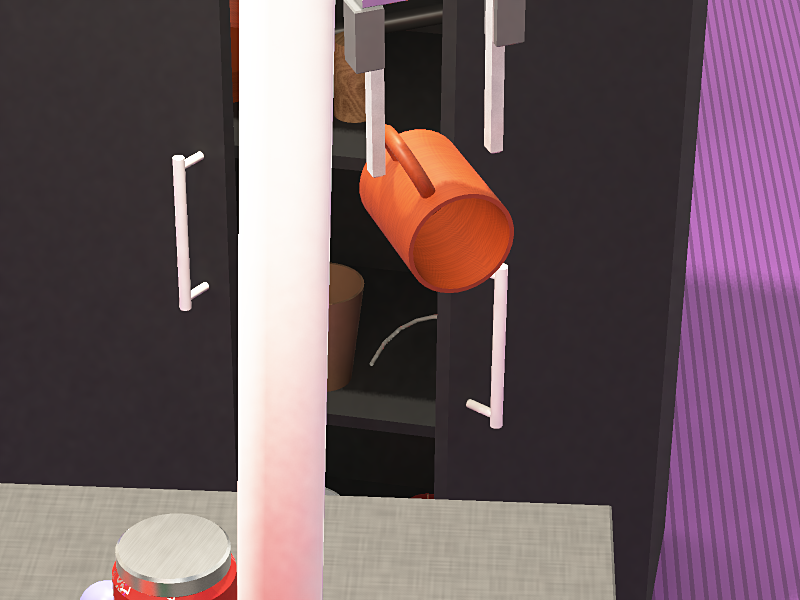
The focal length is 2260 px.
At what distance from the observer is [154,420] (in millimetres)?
2268

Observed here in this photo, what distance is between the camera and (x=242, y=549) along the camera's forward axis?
106.8 cm

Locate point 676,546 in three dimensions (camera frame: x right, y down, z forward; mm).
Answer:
(329, 294, 2692)

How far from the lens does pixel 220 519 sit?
1.694 metres

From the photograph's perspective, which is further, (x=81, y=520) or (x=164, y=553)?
(x=81, y=520)

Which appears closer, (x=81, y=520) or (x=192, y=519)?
(x=192, y=519)

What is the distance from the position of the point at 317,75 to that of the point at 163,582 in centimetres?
54.8

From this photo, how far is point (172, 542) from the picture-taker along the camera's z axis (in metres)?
1.464

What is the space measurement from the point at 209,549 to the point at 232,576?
24mm

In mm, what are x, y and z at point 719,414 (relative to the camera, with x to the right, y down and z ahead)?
(415, 149, 2939)

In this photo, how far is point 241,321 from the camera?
40.35 inches

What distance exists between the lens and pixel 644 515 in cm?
231.4

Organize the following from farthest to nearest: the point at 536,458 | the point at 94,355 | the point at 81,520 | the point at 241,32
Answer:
1. the point at 94,355
2. the point at 536,458
3. the point at 81,520
4. the point at 241,32

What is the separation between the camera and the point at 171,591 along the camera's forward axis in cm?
143.4

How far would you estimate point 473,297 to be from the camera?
191.3 centimetres

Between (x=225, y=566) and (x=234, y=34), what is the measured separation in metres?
1.093

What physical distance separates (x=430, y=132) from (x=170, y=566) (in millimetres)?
323
